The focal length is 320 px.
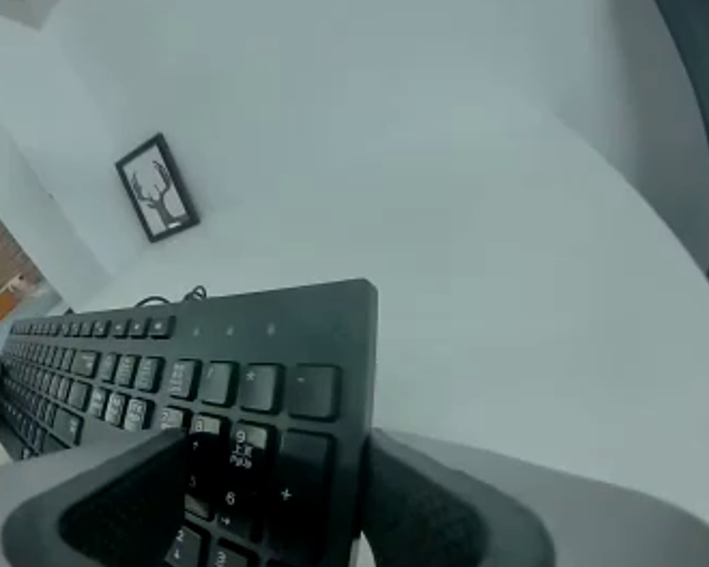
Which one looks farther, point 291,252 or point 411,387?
point 291,252

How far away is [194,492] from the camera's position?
0.312 feet

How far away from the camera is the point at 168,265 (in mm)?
490

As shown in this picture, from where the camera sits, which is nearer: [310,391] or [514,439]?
[310,391]

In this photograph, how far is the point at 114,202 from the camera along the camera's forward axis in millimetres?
573

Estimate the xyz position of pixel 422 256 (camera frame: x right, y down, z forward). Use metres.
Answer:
(0.057, -0.022, 0.274)

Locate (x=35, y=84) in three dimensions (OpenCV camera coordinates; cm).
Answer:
(-62.7, -41.6, 39.1)

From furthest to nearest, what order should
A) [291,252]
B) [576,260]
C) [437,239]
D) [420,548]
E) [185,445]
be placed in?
[291,252]
[437,239]
[576,260]
[185,445]
[420,548]

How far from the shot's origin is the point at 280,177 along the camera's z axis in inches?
21.70

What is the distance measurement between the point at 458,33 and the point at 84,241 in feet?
2.43

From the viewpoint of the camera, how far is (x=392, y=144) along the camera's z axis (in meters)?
0.48

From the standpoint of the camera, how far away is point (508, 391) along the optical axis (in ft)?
0.54

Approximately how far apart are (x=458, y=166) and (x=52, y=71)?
0.82 m

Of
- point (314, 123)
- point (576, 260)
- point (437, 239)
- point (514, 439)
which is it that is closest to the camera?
point (514, 439)

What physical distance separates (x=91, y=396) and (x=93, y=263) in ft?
2.01

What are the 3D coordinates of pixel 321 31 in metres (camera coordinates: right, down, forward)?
(-0.031, -0.354, 0.386)

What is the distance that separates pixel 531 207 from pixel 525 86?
244 mm

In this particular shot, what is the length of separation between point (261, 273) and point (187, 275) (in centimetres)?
15.1

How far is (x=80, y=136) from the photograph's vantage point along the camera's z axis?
1.623 ft

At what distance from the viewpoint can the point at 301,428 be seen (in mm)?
97

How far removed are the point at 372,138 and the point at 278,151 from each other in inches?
6.40

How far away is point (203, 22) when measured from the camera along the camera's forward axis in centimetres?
38.5

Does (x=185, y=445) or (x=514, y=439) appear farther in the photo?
(x=514, y=439)
